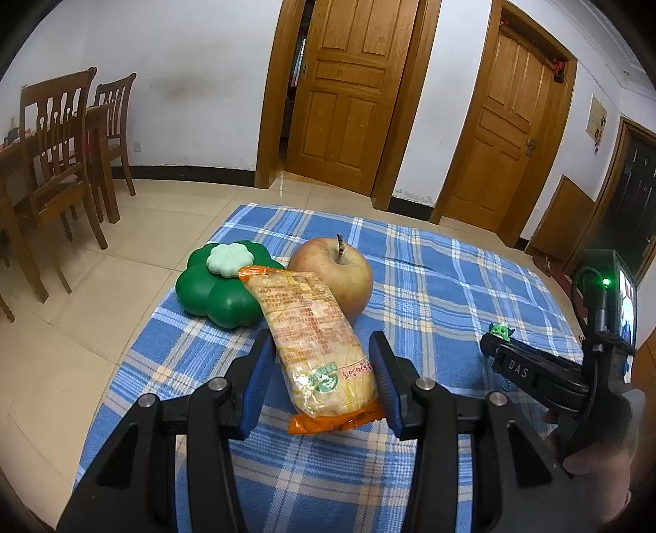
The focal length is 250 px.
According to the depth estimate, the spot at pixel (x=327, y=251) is 18.2 cm from the camera.
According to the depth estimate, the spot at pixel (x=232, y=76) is 119.6 cm from the camera.
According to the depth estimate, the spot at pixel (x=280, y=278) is 13.3 cm from the camera.
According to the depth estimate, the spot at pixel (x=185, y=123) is 139.3 cm from the camera.
